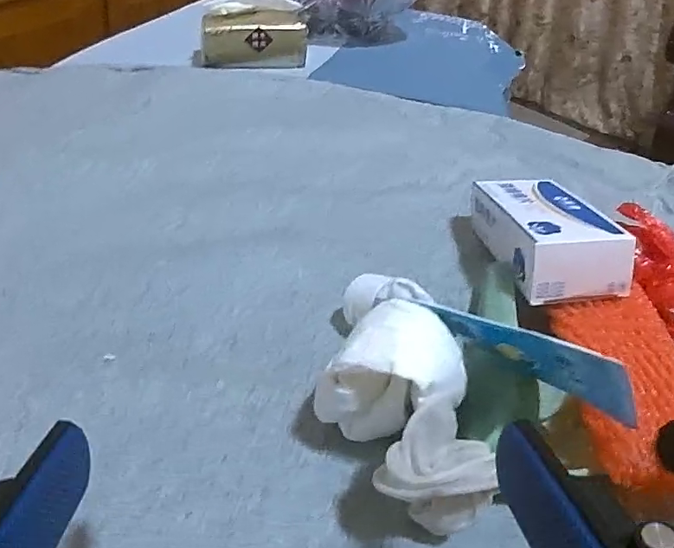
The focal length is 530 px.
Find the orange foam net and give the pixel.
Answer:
(662,375)

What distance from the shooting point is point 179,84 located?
493 mm

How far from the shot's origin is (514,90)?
2.188 m

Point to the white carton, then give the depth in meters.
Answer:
[554,236], 0.230 meters

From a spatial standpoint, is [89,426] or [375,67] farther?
[375,67]

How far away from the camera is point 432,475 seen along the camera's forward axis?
0.148m

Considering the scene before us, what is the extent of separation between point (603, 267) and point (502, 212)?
0.063 metres

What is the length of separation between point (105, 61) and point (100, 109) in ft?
0.645

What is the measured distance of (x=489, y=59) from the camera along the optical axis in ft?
2.391

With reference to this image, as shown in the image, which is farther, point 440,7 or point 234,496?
point 440,7

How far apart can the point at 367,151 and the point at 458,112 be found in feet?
0.462

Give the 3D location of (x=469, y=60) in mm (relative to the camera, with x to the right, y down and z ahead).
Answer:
(192, -303, 701)

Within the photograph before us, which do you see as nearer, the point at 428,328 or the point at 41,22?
the point at 428,328

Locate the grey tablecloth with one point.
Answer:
[116, 281]

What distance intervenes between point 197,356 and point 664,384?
20.3cm

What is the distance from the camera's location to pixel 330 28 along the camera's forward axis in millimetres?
683

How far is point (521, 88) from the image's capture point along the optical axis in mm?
2165

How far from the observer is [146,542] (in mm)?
156

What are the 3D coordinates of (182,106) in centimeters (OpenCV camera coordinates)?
(-13.7, -15.3, 45.2)

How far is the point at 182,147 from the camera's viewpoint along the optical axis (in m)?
0.390
